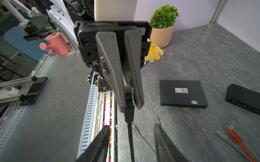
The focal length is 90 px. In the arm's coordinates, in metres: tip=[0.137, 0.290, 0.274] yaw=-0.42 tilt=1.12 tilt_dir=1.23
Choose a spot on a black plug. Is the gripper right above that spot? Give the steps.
Black plug: at (129, 112)
Spot straight below the gripper: (142, 144)
Gap right in the picture ≈ -0.001 m
Gap up in the picture ≈ 0.018 m
Picture right, in the arm's axes = (cos(yaw), sin(yaw)) = (cos(-0.42), sin(-0.42)) = (0.913, -0.408)
Picture up, in the arm's axes = (-sin(yaw), cos(yaw)) = (0.408, 0.913)
Move = gap right × picture right + gap up × picture up = -0.001 × (0.913, -0.408) + 0.018 × (0.408, 0.913) = (0.006, 0.017) m
Goal = tip + move = (0.137, 0.290) + (0.006, 0.017) = (0.143, 0.307) m
Length of the move = √(0.006² + 0.017²) = 0.018 m
Lined up (within 0.02 m)? 0.018 < 0.02, so yes
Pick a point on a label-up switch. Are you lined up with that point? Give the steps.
Label-up switch: at (182, 93)
Spot straight below the gripper: (142, 144)
Gap right in the picture ≈ 0.171 m
Gap up in the picture ≈ 0.152 m
Picture right, in the arm's axes = (cos(yaw), sin(yaw)) = (cos(-0.42), sin(-0.42)) = (0.913, -0.408)
Picture up, in the arm's axes = (-sin(yaw), cos(yaw)) = (0.408, 0.913)
Move = gap right × picture right + gap up × picture up = 0.171 × (0.913, -0.408) + 0.152 × (0.408, 0.913) = (0.218, 0.069) m
Goal = tip + move = (0.137, 0.290) + (0.218, 0.069) = (0.355, 0.359) m
Length of the move = √(0.218² + 0.069²) = 0.229 m
Lined up (within 0.02 m)? 0.229 ≥ 0.02, so no
